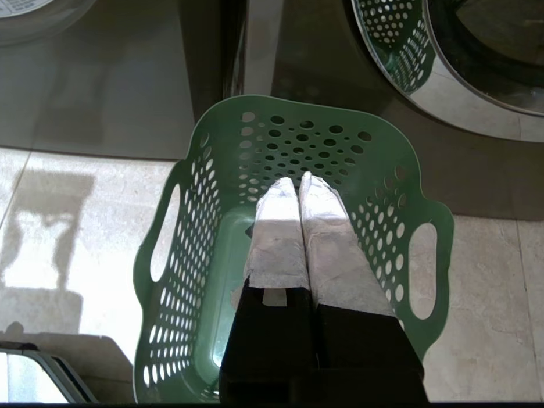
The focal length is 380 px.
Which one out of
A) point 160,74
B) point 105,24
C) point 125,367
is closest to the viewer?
point 105,24

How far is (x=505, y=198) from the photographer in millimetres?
686

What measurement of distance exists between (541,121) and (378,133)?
18.6 centimetres

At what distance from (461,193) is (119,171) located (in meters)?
0.649

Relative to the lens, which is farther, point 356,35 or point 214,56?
point 214,56

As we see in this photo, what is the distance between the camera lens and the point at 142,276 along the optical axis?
33.4 centimetres

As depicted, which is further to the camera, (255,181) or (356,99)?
(255,181)

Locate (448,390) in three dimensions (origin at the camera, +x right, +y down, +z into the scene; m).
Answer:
(0.308, 0.325, 0.656)

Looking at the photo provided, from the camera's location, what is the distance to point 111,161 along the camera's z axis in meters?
0.749

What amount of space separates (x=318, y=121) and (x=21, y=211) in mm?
577

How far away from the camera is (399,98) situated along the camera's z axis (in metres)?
0.463

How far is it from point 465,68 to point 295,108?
0.626 ft

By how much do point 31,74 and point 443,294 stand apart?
1.938 feet

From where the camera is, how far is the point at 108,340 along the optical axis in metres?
0.623

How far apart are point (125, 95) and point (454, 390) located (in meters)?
0.735

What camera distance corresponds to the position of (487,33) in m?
0.379

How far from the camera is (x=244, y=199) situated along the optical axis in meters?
0.701

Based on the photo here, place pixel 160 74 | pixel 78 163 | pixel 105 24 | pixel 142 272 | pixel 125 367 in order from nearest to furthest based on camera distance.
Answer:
1. pixel 142 272
2. pixel 105 24
3. pixel 160 74
4. pixel 125 367
5. pixel 78 163

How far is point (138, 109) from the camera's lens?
1.955 feet

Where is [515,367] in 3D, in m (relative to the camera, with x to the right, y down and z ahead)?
(0.443, 0.296, 0.684)

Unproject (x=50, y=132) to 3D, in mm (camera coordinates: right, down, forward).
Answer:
(-394, -128, 658)

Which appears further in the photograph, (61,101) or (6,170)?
(6,170)

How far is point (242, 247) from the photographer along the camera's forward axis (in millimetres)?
712
